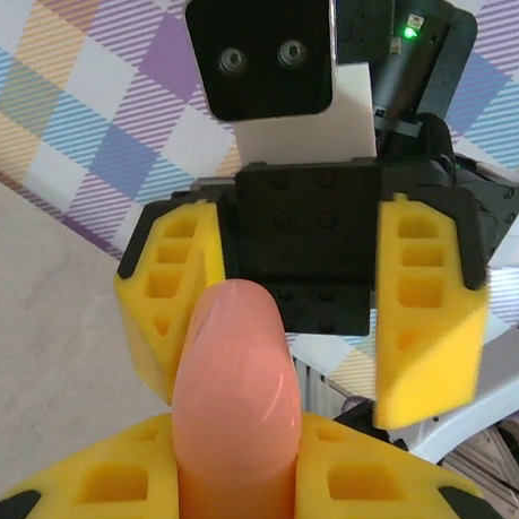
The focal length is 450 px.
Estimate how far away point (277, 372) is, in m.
0.070
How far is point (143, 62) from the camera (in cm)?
64.7
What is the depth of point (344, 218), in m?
0.158
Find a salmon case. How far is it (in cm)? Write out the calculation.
Location: (235, 418)
Opposite edges: (172, 411), (301, 411)
Span in pixels = 301 - 172 = 129 px
True span ≈ 2.0 cm
Depth = focal length * true span / span in pixels = 450 * 2.0 / 129 = 7.0 cm
